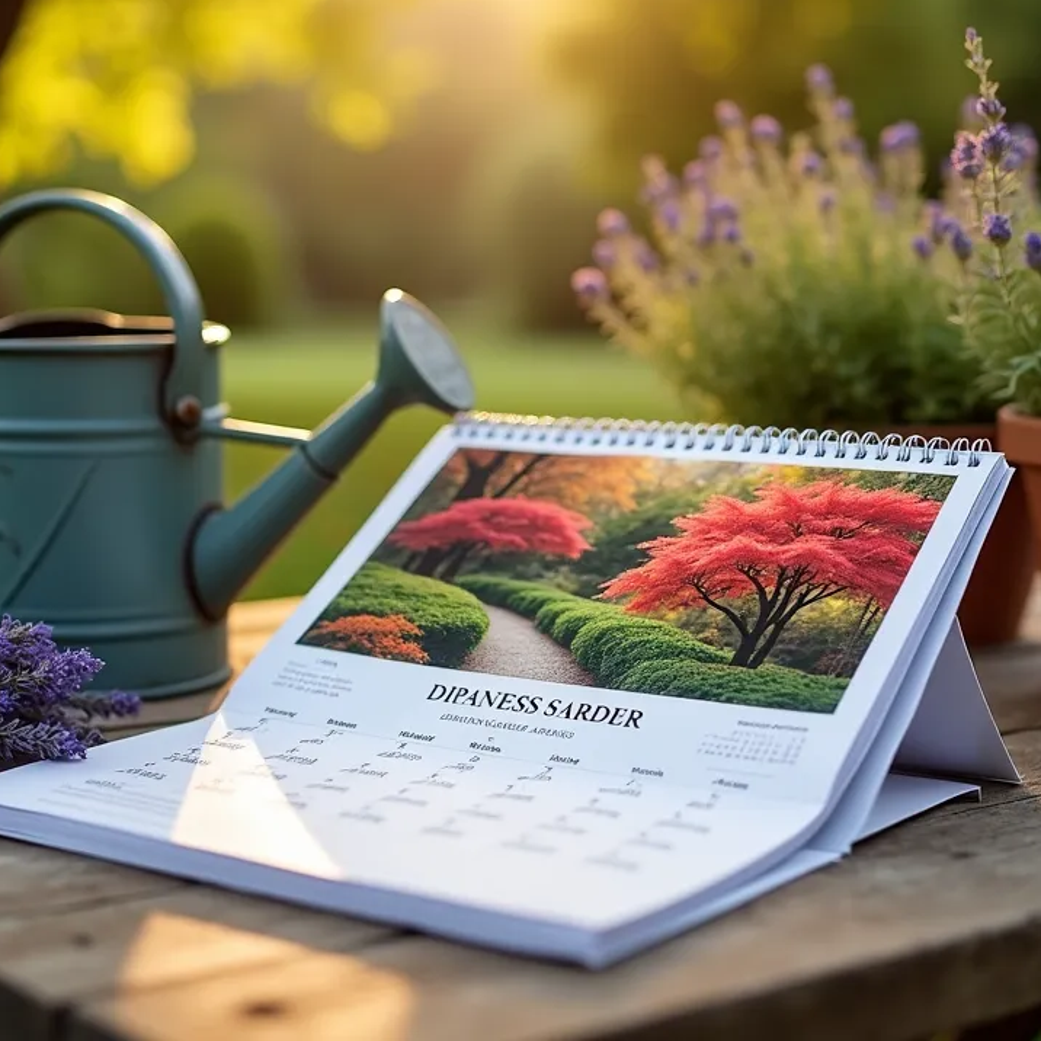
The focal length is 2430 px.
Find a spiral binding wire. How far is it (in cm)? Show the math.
Position in the image: (717, 438)
Opposite edges: (458, 425), (985, 452)
Size in the image = √((985 - 458)² + (452 - 425)²) = 528 px
Physical size ≈ 28.2 cm
Depth = focal length × physical size / size in the image = 2430 × 28.2 / 528 = 129.8 cm
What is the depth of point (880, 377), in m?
1.553
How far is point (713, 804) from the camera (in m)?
1.066
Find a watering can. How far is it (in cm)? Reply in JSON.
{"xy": [109, 458], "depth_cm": 134.8}
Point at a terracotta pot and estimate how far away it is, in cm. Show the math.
Position in the image: (996, 556)
Opposite edges: (971, 425), (1008, 640)
Size in the image = √((1008 - 971)² + (640 - 425)²) = 218 px
Physical size ≈ 13.5 cm
Depth = focal length × physical size / size in the image = 2430 × 13.5 / 218 = 150.5 cm
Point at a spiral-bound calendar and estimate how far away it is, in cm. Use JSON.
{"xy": [579, 688], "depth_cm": 116.3}
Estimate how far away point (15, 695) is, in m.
1.167
